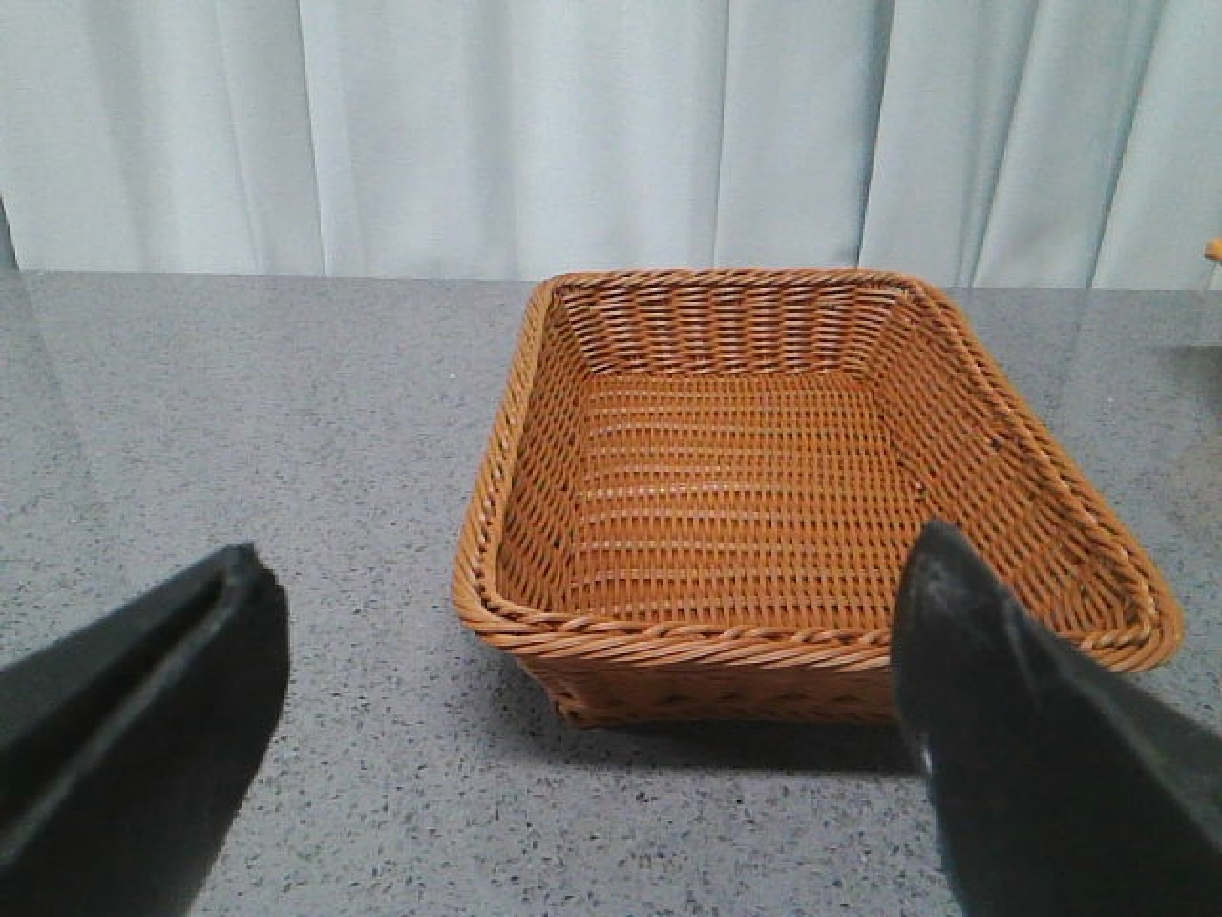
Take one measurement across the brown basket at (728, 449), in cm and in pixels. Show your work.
True size ≈ 24.3 cm
Opposite edges: (472, 501), (1092, 489)
Apparent size = sqrt((1092 - 472)^2 + (501 - 489)^2) = 620 px
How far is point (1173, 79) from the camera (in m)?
0.68
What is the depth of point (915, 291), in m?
0.56
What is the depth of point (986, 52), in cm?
67.0
